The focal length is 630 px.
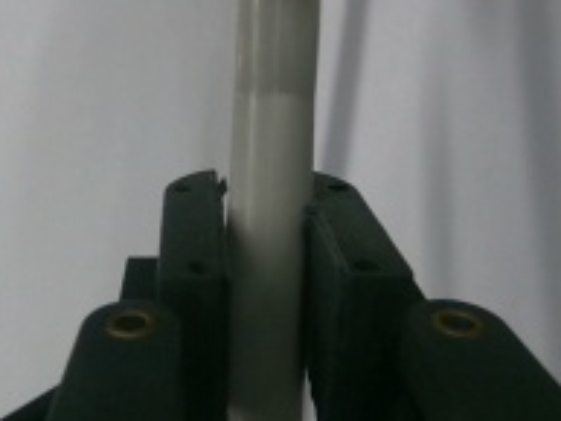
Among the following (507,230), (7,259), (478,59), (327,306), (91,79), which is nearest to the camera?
(327,306)

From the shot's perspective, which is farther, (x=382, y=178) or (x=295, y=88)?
(x=382, y=178)

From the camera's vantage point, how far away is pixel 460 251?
0.608ft

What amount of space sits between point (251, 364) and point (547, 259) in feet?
0.382

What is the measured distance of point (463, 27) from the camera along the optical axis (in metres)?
0.213

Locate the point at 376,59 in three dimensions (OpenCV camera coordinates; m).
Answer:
(0.032, -0.052, 0.219)

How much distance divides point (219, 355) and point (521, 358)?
0.034m

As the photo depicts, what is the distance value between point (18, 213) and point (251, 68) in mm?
191

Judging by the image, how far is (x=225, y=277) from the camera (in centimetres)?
7.7

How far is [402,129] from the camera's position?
0.676ft

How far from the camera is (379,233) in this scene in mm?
88

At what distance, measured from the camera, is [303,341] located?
0.091m

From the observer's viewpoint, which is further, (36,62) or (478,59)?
(36,62)

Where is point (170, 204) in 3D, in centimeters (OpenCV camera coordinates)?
(-1.7, -0.1, 9.4)

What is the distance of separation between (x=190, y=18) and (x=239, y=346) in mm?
198

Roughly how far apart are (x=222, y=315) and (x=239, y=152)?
27 millimetres

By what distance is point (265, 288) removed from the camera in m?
0.090

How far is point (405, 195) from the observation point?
0.197 m

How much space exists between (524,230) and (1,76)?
23.8cm

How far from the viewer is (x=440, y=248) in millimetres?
187

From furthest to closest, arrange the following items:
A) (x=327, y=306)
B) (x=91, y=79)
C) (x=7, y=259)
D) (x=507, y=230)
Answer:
(x=91, y=79)
(x=7, y=259)
(x=507, y=230)
(x=327, y=306)

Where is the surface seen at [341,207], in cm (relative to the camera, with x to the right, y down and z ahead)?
(0.9, -0.1, 9.5)
